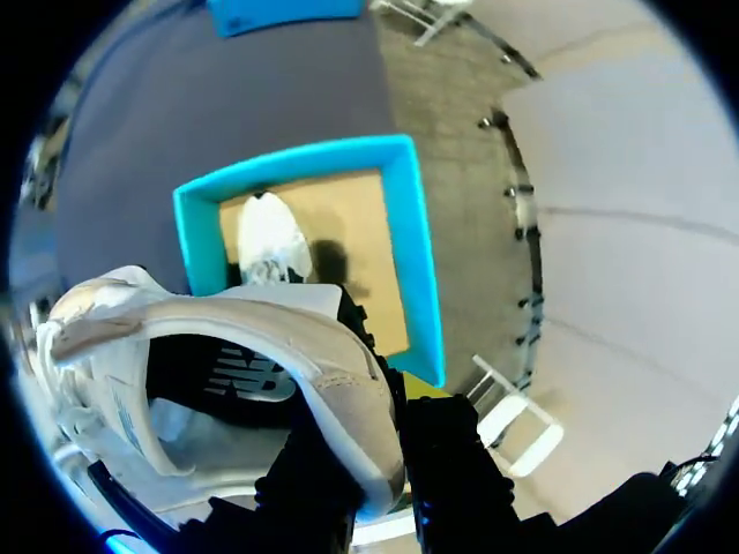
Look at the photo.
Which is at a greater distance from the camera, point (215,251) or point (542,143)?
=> point (542,143)
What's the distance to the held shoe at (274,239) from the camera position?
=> 29.4 centimeters
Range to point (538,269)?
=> 155.5 centimeters
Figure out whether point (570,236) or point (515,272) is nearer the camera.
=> point (570,236)
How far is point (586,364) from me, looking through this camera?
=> 119.3 centimeters
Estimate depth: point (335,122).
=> 35.2 centimeters
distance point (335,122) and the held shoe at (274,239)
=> 23.8 centimeters
